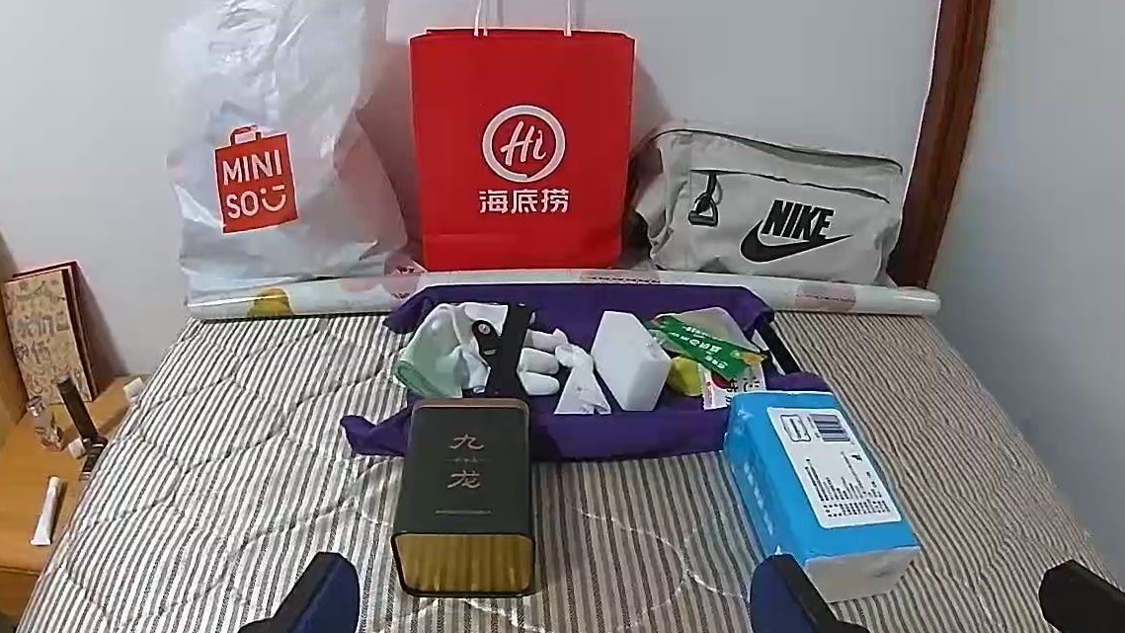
Q1. Which one is deeper in the image, the red paper bag at x=522, y=151 or the purple cloth tray at x=625, y=433?
A1. The red paper bag.

Q2. Does the dark tin at x=467, y=497 measure wider than 0.19 meters across? Return a boolean.
A2. False

